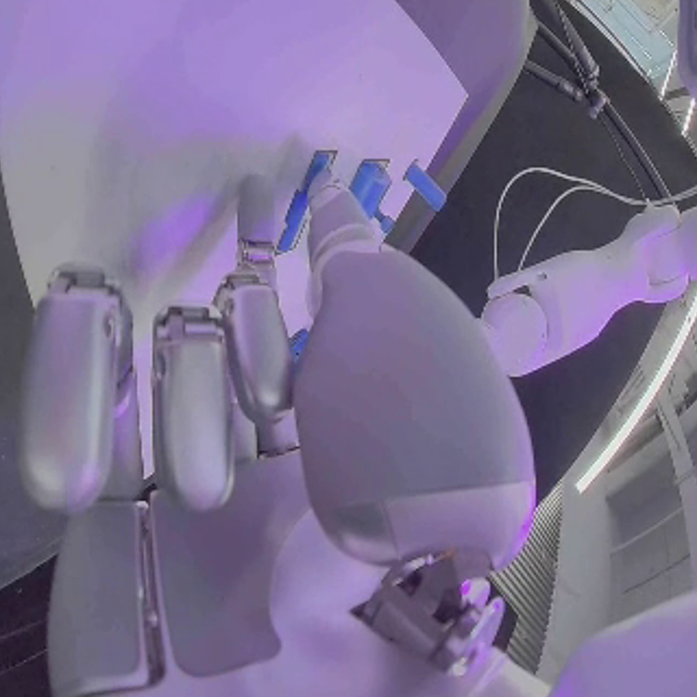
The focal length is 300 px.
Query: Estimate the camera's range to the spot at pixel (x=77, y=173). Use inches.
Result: Looks like 2.0 in.
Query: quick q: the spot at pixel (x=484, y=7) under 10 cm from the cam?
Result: No.
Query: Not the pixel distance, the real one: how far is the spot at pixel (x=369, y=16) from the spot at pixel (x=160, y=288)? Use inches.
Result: About 5.5 in.
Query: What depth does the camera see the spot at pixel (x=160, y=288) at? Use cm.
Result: Approximately 11.2 cm.
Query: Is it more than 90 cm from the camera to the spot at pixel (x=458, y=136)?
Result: No.
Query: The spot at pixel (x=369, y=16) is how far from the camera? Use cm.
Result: Around 9.7 cm.
